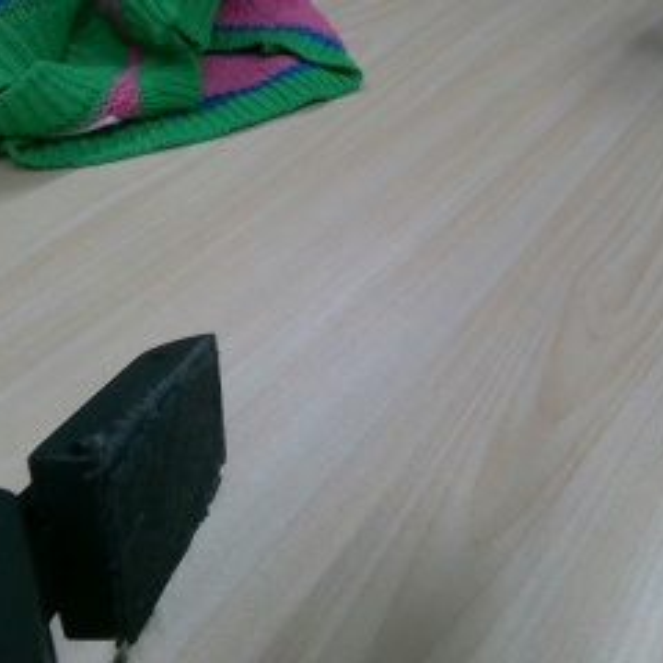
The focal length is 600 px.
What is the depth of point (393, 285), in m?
0.196
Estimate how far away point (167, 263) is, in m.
0.190
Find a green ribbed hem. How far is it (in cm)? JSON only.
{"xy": [142, 136], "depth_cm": 22.3}
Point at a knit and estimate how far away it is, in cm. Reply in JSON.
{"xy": [87, 81], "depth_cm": 21.0}
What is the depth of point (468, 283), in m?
0.201
